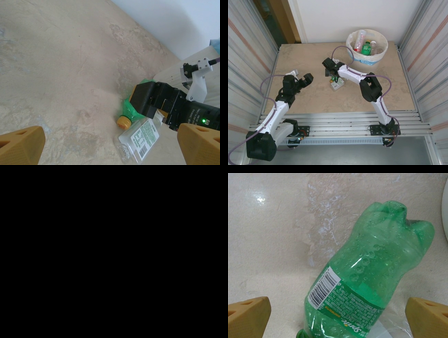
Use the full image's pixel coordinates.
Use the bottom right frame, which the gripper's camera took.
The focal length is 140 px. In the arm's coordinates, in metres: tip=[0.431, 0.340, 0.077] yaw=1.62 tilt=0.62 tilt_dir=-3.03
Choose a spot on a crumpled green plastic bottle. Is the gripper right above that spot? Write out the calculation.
Crumpled green plastic bottle: at (372, 276)
Where the gripper would land: (338, 302)
Gap right in the picture ≈ 0.024 m
Gap up in the picture ≈ 0.019 m
Picture right, in the arm's axes = (cos(yaw), sin(yaw)) = (cos(1.62), sin(1.62)) = (-0.049, 0.999)
Picture up, in the arm's axes = (-sin(yaw), cos(yaw)) = (-0.999, -0.049)
Move = gap right × picture right + gap up × picture up = 0.024 × (-0.049, 0.999) + 0.019 × (-0.999, -0.049) = (-0.020, 0.023) m
Goal = tip + move = (0.431, 0.340) + (-0.020, 0.023) = (0.411, 0.363) m
Distance to move = √((-0.020)² + 0.023²) = 0.030 m
Lined up (within 0.02 m)? 0.030 ≥ 0.02, so no
